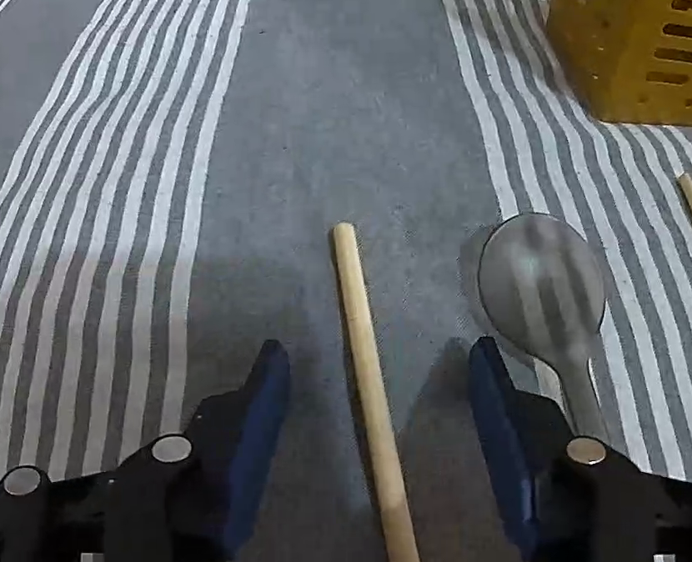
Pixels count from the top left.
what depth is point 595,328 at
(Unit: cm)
About 12.6 centimetres
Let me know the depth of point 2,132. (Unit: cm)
About 17.5 centimetres
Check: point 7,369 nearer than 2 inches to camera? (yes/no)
No
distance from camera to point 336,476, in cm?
About 11.2 centimetres
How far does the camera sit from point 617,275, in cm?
About 13.5 centimetres
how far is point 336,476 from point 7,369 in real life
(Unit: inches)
About 3.9 inches
